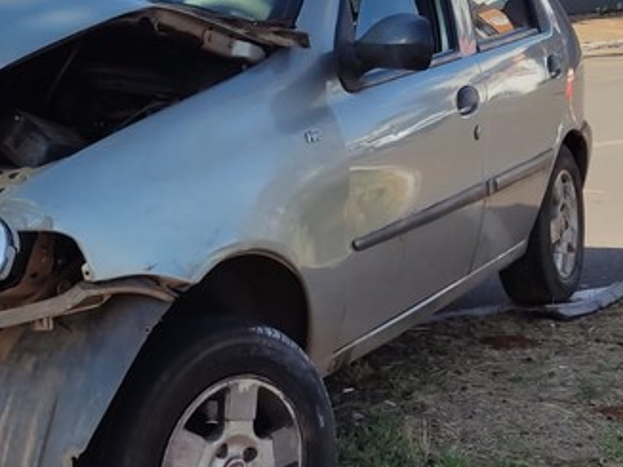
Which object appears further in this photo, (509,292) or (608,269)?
(608,269)

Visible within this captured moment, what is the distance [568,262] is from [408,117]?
2.11 metres

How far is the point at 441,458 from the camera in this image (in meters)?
3.85

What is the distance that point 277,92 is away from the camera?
3313 millimetres

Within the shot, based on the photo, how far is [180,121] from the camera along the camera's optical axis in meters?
3.02

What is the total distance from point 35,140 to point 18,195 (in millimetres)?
280

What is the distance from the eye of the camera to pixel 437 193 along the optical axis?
4087 millimetres

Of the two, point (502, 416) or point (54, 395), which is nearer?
point (54, 395)

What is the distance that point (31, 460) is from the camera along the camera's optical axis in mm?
2663

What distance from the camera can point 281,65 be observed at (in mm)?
3365

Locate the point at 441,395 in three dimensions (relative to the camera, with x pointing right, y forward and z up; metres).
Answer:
(0.48, 4.49, -0.60)

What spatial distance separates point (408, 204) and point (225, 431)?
1179mm

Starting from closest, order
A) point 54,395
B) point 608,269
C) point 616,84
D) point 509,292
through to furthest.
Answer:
point 54,395 < point 509,292 < point 608,269 < point 616,84

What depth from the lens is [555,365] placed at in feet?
16.1

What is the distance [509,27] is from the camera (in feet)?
16.4

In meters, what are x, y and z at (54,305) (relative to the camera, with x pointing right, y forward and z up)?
(-0.57, 2.62, -0.16)

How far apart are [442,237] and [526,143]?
91 centimetres

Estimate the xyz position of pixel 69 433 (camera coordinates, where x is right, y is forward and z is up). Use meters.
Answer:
(-0.55, 2.67, -0.45)

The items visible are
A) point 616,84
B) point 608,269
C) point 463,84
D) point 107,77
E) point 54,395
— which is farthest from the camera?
point 616,84

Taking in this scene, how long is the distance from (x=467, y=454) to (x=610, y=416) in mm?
702

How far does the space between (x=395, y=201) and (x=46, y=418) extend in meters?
1.51

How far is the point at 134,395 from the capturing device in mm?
2816

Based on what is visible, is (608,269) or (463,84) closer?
(463,84)
